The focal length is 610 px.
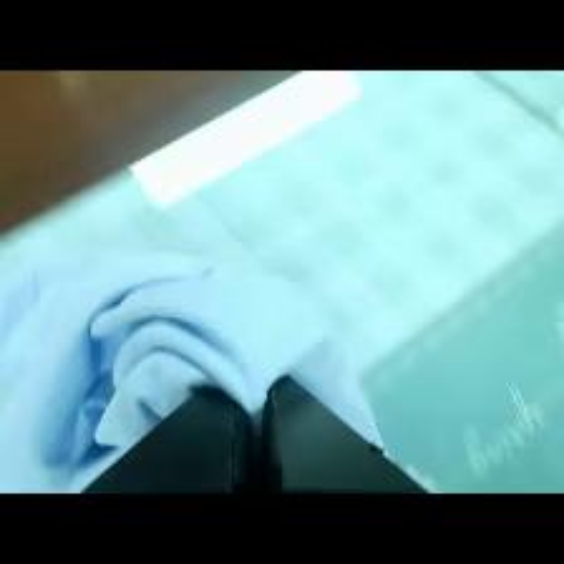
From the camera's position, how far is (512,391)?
602mm

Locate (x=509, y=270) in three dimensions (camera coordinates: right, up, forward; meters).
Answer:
(0.273, 0.023, 0.667)

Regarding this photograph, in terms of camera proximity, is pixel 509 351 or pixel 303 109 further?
pixel 303 109

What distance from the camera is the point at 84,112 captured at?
0.77m

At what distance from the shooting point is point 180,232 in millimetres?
685

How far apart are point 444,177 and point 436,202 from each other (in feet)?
0.13

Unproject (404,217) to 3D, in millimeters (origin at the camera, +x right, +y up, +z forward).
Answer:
(163, 86, 700)

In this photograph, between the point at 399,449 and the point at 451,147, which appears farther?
the point at 451,147

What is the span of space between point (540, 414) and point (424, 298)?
0.526 feet

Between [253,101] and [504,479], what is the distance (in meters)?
0.53

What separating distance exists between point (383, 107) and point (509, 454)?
0.45m

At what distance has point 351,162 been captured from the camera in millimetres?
738

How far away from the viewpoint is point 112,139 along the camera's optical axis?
2.460 ft

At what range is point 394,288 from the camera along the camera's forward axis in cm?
65.4

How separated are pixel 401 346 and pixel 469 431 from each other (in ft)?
0.34

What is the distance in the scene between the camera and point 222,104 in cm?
77.8

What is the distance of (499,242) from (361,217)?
6.22 inches

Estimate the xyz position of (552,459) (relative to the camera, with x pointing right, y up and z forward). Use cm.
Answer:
(27.4, -15.9, 57.1)

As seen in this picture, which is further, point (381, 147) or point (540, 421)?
point (381, 147)

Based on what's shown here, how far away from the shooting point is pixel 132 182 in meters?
0.72

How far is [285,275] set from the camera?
659 mm
